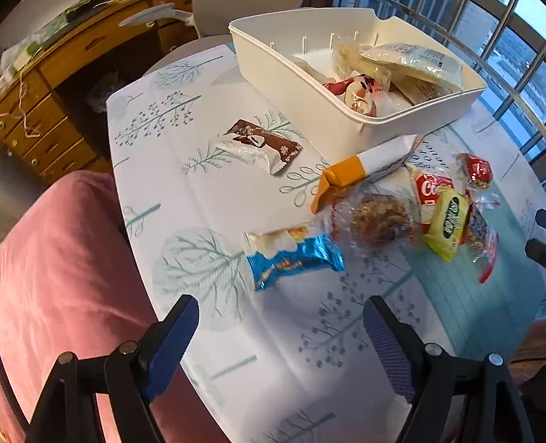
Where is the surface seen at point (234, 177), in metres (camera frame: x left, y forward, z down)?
(0.039, 0.242, -0.045)

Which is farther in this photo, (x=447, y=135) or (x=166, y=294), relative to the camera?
(x=447, y=135)

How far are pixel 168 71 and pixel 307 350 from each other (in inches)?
17.47

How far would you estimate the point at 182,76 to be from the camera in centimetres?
32.1

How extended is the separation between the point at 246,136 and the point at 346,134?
0.106m

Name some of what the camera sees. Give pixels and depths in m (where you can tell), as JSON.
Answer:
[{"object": "orange-and-white pack", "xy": [363, 163], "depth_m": 0.193}, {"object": "blue pack", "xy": [291, 257], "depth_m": 0.187}, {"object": "brown bar", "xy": [259, 142], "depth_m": 0.236}, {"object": "clear nut bag", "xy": [374, 219]}, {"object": "white bin", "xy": [275, 65], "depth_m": 0.208}, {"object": "white tree-print cloth", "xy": [185, 187], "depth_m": 0.238}]

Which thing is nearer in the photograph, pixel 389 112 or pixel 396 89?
pixel 389 112

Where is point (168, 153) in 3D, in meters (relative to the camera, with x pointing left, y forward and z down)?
(0.121, 0.257, -0.079)

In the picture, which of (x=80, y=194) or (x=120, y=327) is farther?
(x=80, y=194)

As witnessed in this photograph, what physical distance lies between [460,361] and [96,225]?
1.838ft

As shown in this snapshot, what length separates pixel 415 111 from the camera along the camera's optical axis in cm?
17.1

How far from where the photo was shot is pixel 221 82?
0.308 metres

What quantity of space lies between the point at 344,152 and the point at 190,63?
12.77 inches

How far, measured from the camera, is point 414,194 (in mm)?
235

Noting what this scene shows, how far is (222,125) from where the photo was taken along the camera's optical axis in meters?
0.272

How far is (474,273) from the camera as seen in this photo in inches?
7.86

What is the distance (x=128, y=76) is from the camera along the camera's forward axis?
106.9cm

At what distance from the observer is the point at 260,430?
5.86 inches
